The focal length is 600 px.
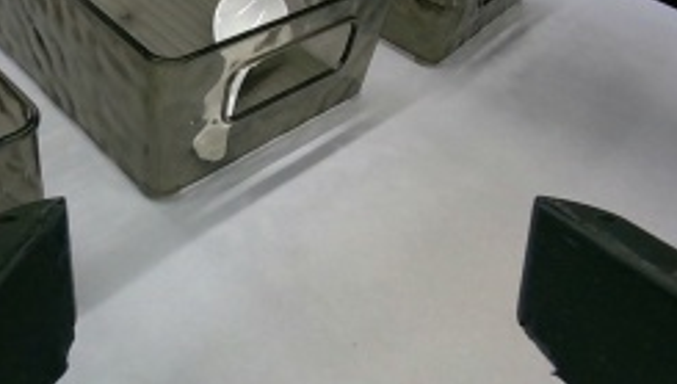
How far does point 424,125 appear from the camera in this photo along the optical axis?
34.5 centimetres

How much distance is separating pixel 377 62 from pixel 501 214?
12.8 centimetres

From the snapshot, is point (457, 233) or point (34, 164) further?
point (457, 233)

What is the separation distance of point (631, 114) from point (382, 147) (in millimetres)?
181

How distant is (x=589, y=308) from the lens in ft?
0.292

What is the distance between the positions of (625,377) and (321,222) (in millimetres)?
198

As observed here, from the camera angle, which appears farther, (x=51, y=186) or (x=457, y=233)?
(x=457, y=233)

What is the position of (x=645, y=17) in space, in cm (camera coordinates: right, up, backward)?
(24.1, 13.9, -51.3)

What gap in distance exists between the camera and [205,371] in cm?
21.3

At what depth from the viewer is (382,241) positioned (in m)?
0.278

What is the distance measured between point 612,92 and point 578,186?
111 millimetres

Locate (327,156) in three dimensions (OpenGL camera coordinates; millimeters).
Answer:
(-7, 18, -308)

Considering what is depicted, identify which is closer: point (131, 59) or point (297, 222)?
point (131, 59)

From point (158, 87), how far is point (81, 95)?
0.222 feet

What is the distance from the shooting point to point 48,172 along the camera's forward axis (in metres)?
0.254

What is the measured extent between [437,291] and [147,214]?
0.130 m

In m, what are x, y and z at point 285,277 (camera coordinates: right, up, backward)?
(-0.023, -0.036, -0.250)

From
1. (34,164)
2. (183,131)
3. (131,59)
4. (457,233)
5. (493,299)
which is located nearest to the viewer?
(34,164)

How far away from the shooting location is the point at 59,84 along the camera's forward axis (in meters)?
0.270

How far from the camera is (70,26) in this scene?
0.776 feet

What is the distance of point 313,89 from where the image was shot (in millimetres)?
302

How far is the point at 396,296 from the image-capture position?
0.849 feet

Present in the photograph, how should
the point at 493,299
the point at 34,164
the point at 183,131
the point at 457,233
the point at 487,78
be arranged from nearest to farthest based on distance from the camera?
the point at 34,164
the point at 183,131
the point at 493,299
the point at 457,233
the point at 487,78
